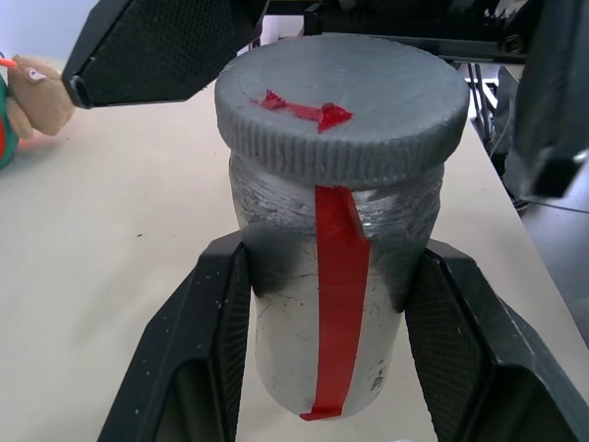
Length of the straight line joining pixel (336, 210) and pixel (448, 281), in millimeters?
26 millimeters.

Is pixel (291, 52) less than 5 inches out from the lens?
Yes.

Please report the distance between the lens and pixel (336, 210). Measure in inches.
2.5 inches.

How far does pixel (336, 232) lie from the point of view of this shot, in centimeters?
6.7 centimeters.

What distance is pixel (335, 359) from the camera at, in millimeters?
88 millimeters.

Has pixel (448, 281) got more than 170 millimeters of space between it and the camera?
No.

